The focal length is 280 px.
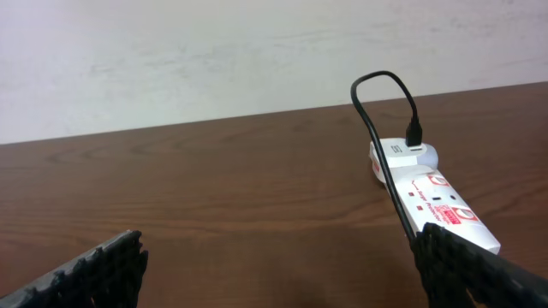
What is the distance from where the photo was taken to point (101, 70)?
0.59 m

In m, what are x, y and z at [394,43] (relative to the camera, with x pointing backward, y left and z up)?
(-0.539, -0.240, 0.214)

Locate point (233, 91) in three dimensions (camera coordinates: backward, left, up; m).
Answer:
(-0.603, 0.082, 0.133)

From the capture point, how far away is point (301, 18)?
52.2 centimetres

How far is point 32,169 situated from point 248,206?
0.49 m

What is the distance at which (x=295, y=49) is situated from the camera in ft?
1.81

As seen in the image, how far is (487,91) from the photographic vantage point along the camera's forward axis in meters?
0.55

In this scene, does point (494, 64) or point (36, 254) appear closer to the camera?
point (36, 254)

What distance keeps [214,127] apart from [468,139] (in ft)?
1.51

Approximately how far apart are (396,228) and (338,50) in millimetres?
379

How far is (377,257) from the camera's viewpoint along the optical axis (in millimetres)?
274

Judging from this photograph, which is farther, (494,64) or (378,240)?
(494,64)

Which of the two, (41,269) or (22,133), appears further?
(22,133)

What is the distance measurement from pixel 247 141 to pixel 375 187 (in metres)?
0.25

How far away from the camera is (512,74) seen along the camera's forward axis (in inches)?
22.03

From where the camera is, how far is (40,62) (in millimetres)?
582

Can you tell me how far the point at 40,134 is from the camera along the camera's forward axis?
67.5 cm

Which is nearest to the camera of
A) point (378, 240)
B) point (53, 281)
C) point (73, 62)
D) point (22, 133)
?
point (53, 281)

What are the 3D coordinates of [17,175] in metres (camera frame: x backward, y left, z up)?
(-0.543, 0.501, -0.046)

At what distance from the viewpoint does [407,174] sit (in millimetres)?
321

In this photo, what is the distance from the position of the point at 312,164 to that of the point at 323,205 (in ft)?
0.30

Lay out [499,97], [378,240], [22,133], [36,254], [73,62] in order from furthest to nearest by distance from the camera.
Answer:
[22,133] → [73,62] → [499,97] → [36,254] → [378,240]

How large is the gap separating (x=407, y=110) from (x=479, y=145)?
0.501 feet
